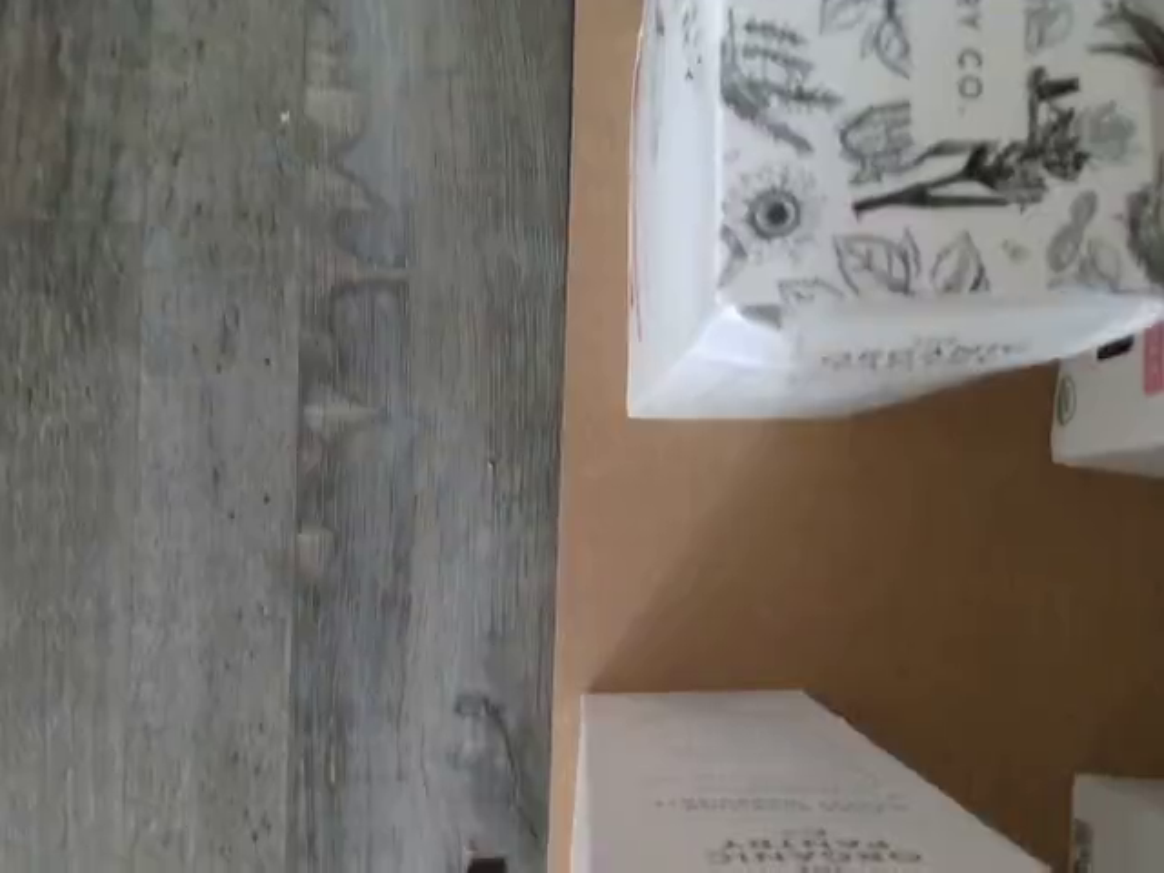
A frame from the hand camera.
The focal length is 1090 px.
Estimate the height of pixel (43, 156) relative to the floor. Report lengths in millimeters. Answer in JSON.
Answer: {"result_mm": 0}
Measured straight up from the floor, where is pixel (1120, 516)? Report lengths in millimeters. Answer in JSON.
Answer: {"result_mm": 81}
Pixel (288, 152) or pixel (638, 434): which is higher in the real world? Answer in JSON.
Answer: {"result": "pixel (638, 434)"}
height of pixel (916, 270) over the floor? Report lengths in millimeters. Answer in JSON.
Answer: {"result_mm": 258}
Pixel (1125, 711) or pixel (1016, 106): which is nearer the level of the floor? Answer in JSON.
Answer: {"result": "pixel (1125, 711)"}
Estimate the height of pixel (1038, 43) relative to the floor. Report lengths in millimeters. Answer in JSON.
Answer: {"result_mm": 259}
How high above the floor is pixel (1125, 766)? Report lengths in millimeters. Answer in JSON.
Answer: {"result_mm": 82}
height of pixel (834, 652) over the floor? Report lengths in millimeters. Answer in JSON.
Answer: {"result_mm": 75}
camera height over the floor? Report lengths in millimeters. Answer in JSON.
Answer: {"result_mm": 393}
